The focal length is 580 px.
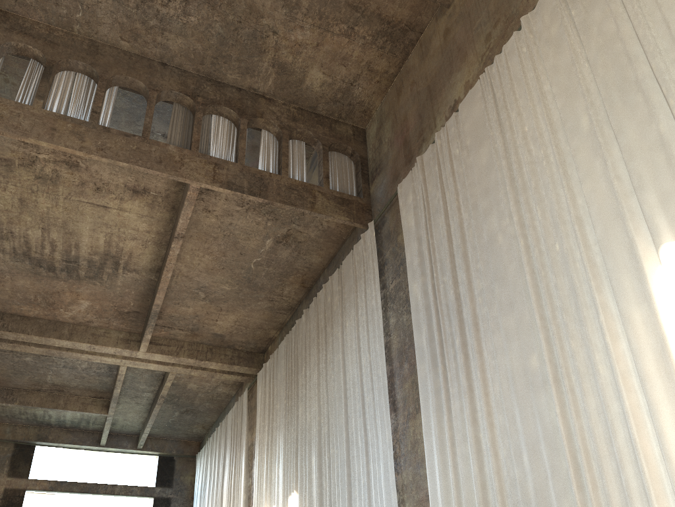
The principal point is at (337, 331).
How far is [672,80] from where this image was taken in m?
5.31

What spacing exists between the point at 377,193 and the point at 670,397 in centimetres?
787

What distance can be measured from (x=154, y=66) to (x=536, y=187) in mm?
8062

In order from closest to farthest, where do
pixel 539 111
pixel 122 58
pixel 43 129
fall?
pixel 539 111 → pixel 43 129 → pixel 122 58

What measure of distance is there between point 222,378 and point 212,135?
842cm

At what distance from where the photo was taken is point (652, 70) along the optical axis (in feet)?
18.5

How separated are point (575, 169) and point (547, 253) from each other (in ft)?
3.17

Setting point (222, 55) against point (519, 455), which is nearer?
point (519, 455)

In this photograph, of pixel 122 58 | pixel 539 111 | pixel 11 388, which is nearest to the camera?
pixel 539 111

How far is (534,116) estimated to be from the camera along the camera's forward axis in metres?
7.12

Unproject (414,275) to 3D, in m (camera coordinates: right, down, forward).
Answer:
(1.25, -0.91, 9.33)

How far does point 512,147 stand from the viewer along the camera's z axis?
741cm

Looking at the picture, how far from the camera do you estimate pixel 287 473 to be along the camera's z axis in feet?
43.9

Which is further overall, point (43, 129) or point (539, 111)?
point (43, 129)

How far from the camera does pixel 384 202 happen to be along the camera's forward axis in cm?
1130

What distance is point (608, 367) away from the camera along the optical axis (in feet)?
18.1

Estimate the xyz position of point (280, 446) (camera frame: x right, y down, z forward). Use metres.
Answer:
(-1.40, 2.81, 14.23)

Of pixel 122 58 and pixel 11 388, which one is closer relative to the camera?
pixel 122 58

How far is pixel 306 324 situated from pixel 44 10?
7983mm

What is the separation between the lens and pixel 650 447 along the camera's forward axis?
4971 millimetres

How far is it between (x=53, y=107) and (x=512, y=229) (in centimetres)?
821

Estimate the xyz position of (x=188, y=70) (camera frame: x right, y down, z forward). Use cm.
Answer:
(-296, -517, 1150)

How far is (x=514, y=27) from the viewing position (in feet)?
26.8
